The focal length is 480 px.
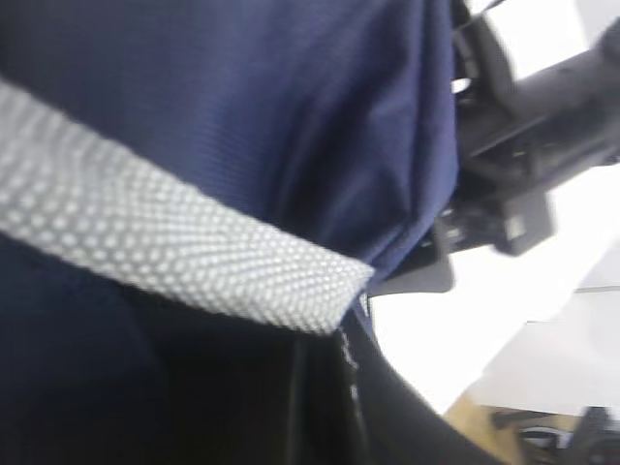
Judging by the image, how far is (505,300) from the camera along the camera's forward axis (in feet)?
1.633

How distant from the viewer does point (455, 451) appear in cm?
6.3

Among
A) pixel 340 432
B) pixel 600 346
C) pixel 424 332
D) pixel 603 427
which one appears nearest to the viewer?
pixel 340 432

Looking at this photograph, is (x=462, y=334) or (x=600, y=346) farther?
(x=600, y=346)

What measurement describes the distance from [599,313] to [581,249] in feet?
1.352

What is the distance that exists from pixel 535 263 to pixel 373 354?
1.737 ft

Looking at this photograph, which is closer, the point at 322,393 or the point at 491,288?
the point at 322,393

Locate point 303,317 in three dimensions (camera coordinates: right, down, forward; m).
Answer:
(-0.001, 0.021, 0.099)

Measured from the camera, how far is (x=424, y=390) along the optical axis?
0.389 meters

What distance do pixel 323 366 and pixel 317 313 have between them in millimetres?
15

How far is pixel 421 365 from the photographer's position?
0.392m

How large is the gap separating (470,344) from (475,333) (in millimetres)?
13

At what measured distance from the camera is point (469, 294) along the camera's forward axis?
0.454 metres

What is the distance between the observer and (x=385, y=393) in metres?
0.079

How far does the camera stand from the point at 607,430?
577 millimetres

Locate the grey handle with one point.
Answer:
(166,252)

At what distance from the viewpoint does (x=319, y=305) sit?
101 millimetres

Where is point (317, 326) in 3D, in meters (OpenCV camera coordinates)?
(0.002, 0.023, 0.101)
